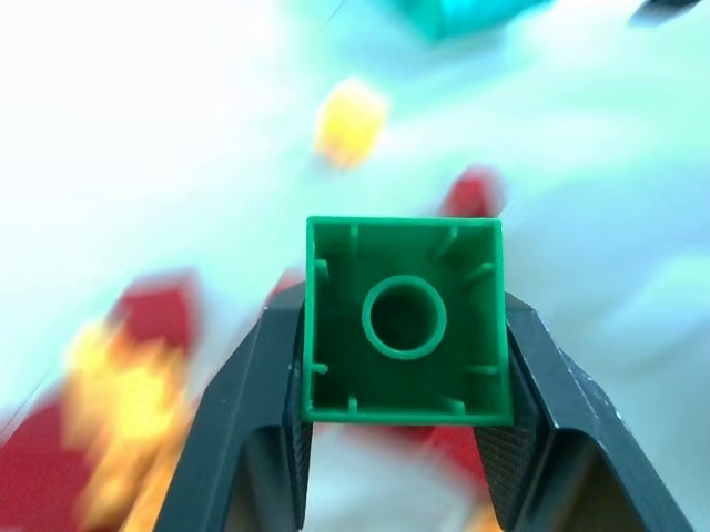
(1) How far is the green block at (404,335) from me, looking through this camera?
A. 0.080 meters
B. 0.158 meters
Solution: A. 0.080 meters
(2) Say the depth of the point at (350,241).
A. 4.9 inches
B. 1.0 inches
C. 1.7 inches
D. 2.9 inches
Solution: D. 2.9 inches
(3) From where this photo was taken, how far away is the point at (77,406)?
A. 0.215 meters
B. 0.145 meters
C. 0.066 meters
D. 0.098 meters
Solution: B. 0.145 meters
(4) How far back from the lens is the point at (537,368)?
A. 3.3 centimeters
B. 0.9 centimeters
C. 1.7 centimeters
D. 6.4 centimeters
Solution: D. 6.4 centimeters
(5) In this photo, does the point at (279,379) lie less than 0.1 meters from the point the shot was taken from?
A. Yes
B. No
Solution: A. Yes
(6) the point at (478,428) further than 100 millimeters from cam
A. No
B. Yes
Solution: A. No
